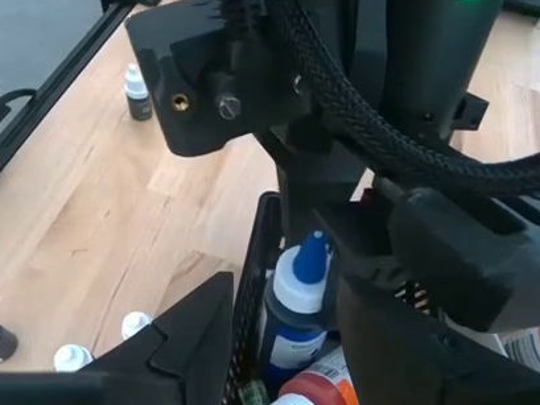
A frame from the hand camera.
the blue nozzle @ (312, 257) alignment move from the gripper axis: 0.01 m right and 0.02 m down
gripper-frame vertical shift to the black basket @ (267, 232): 0.04 m down
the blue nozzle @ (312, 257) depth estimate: 0.17 m
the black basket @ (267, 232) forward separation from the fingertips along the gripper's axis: 0.14 m
